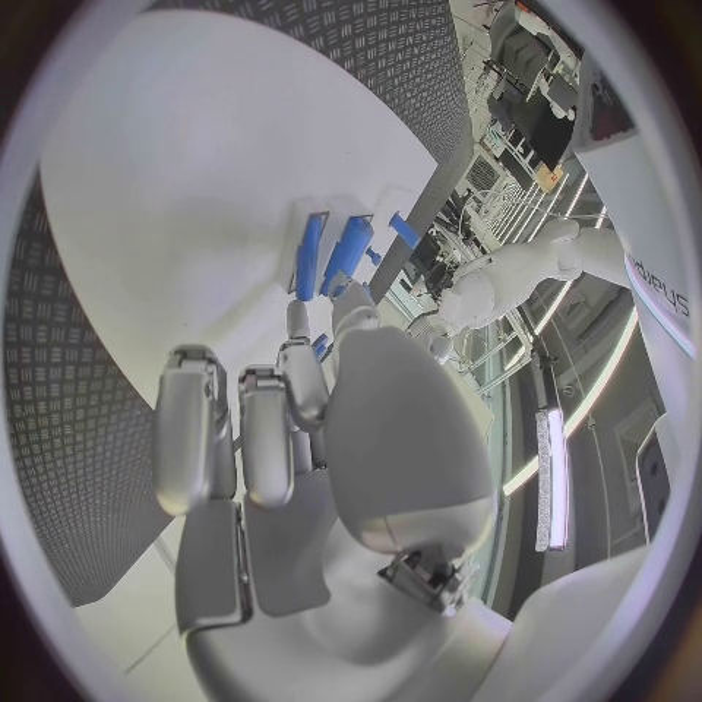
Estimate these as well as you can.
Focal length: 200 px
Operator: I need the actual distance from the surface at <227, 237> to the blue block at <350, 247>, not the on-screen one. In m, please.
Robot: 0.089m
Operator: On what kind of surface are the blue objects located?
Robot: The blue objects are on a white tabletop.
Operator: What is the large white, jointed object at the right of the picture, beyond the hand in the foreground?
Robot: A robot arm
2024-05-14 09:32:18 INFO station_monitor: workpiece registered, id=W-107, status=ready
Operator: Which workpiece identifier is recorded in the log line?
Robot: W-107
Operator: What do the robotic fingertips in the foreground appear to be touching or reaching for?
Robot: The fingertips appear to be at the near end of a blue object.
